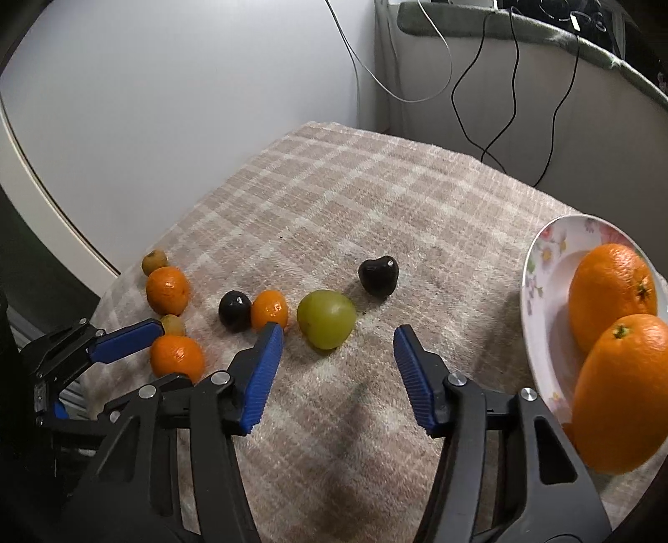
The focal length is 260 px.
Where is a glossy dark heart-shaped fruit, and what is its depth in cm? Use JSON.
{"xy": [379, 276], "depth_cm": 15.2}
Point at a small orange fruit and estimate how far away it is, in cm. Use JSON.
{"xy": [269, 310], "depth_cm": 14.9}
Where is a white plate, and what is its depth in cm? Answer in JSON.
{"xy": [543, 301], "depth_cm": 11.4}
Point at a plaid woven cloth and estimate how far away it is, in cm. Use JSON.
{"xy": [376, 201], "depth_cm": 21.5}
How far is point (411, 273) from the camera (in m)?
0.17
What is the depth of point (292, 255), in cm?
19.4
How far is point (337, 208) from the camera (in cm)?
21.8
